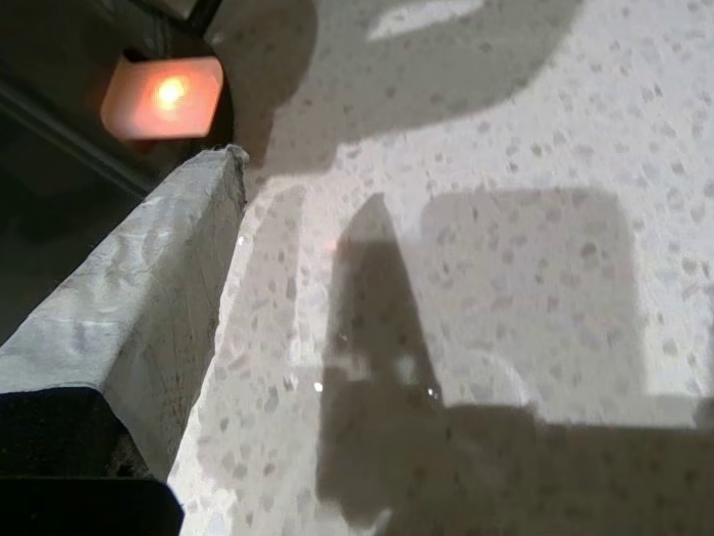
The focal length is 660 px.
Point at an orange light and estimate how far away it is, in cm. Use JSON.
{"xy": [162, 98], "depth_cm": 14.2}
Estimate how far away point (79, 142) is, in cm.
13.5
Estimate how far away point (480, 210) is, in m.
0.16
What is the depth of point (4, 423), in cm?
7.3
